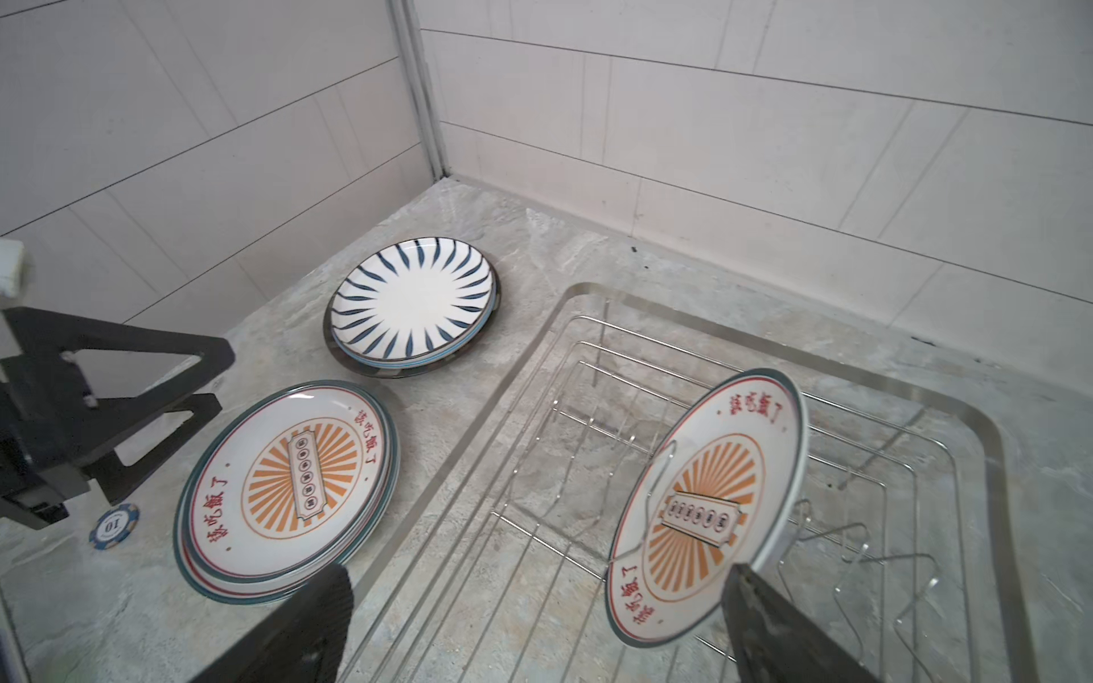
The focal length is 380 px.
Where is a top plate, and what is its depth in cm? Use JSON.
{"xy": [411, 300], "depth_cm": 48.8}
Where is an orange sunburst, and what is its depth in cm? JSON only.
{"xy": [271, 518], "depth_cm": 35.8}
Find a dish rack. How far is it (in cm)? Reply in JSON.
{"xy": [484, 596], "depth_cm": 31.4}
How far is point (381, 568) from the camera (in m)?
0.334
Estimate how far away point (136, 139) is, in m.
0.426
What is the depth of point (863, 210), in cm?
39.9
